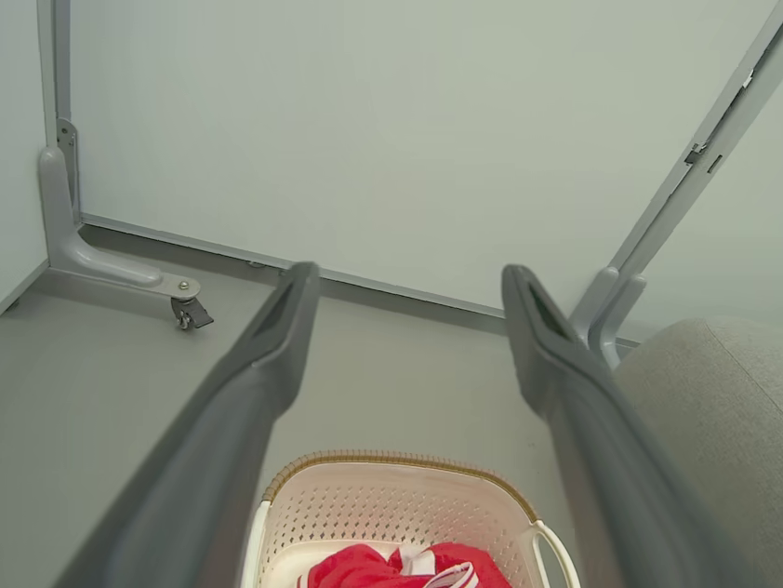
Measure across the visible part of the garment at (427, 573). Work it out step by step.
Actual size ≈ 21.0 cm
Edges: (306, 573), (500, 573)
Apparent size = 500 - 306 = 194 px
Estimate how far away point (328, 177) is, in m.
0.748
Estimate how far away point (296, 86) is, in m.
0.666
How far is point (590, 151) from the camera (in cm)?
75.2
